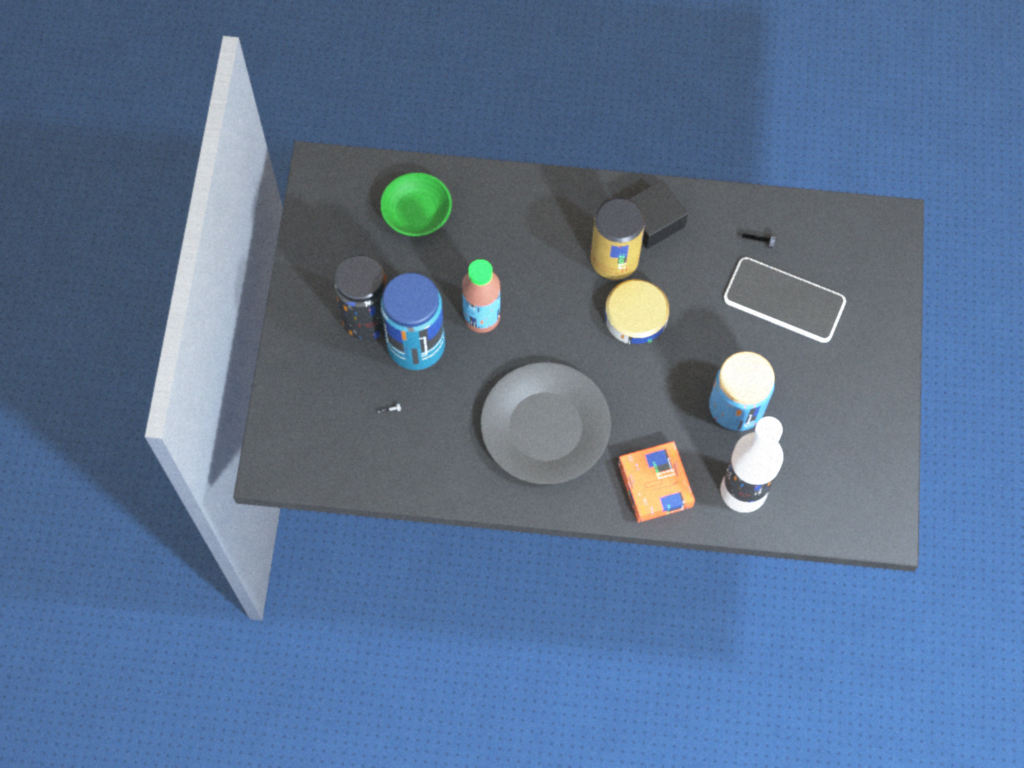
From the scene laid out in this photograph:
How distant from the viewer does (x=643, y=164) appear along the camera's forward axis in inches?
123.24

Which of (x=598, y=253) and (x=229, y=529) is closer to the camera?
(x=598, y=253)

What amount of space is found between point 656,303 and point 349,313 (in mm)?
411

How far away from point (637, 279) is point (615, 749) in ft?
2.797

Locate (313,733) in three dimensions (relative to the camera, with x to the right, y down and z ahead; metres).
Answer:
(-0.321, 0.564, 2.742)

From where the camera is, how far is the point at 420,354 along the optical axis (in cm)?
222.4

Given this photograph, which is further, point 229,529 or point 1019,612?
point 1019,612

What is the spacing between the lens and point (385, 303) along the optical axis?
2.144 meters

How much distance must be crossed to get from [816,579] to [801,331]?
2.254 ft

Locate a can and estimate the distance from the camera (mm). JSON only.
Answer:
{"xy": [617, 238], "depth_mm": 2215}

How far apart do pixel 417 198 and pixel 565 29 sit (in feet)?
3.256

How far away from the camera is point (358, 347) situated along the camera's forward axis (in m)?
2.289

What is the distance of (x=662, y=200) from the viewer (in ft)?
7.632

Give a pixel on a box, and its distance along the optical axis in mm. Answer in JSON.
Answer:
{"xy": [656, 481], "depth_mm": 2191}

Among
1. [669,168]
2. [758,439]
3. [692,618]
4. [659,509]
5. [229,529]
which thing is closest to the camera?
[758,439]

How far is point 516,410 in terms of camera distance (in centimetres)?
225.2

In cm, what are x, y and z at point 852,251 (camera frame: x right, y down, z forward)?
(47.0, -18.3, 234.5)

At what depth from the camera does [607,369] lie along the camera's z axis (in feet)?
7.475

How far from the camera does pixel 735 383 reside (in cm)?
215.6
